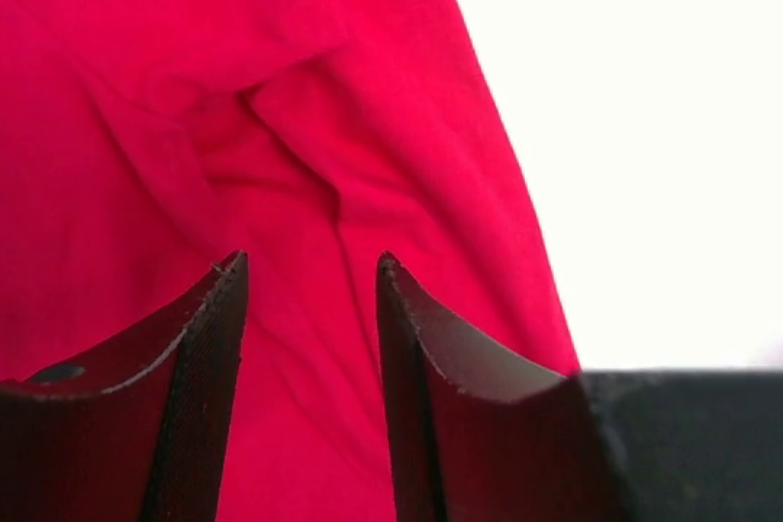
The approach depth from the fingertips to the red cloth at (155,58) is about 72 millimetres.
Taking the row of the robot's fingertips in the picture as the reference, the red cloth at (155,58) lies above it.
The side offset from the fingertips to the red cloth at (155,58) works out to 49 millimetres to the left.
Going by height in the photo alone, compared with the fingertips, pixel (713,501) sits lower.
